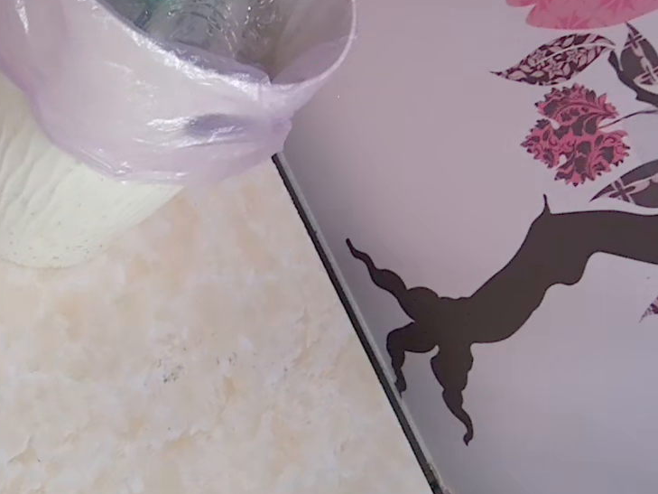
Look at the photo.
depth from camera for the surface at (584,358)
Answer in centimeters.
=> 70.9 centimeters
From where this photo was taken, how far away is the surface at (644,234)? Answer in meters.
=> 0.654 meters
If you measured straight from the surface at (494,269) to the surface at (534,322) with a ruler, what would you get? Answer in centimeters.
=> 6.1 centimeters
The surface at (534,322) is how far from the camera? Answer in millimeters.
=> 727 millimeters
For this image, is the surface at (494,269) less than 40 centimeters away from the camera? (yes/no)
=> no
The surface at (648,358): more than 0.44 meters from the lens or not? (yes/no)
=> yes
